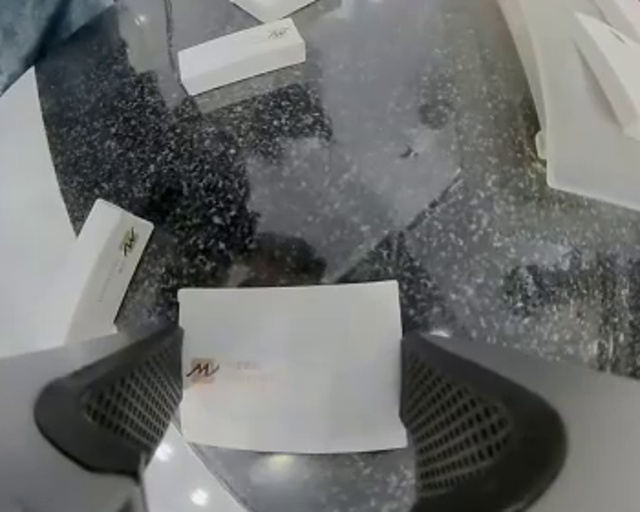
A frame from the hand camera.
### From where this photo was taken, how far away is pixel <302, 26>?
14.2 centimetres.

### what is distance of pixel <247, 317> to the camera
10.1 centimetres.

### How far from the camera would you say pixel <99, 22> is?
14.6 centimetres.

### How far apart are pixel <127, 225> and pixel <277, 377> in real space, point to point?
8.8 centimetres.

